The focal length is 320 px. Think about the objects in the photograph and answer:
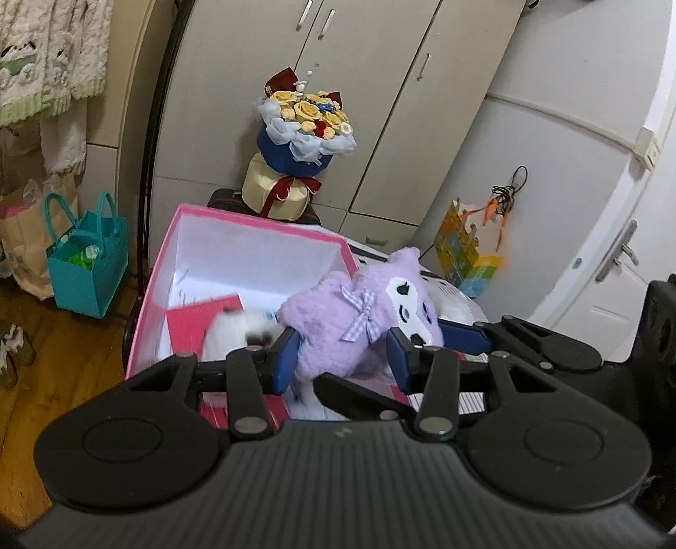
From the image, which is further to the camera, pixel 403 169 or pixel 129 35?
pixel 403 169

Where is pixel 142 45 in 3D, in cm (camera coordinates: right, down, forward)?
(-63.5, -68.9, 68.0)

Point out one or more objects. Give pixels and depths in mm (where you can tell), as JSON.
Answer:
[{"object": "teal bag", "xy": [84, 262]}, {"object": "white plush", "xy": [236, 333], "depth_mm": 230}, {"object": "flower bouquet", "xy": [304, 122], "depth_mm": 669}, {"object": "open pink box", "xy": [253, 219], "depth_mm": 346}, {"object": "purple plush toy", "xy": [359, 321], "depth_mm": 152}]

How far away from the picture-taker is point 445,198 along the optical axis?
122.5cm

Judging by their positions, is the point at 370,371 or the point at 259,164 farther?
the point at 259,164

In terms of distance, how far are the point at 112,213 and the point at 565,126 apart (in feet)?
4.573

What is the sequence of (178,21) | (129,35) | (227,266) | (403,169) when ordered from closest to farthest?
(227,266), (178,21), (129,35), (403,169)

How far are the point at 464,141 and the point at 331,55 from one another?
25.94 inches

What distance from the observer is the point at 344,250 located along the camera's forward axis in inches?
15.06

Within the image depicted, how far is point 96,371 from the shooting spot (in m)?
0.724

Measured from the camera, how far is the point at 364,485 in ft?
0.140

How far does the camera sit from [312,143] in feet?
2.231

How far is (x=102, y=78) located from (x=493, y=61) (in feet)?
4.398

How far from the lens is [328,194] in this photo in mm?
1102

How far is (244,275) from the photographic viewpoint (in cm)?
38.9

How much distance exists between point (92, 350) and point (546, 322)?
144.9cm

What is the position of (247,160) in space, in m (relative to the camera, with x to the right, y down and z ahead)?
(-0.294, -0.317, 0.936)

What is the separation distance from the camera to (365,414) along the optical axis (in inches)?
4.85
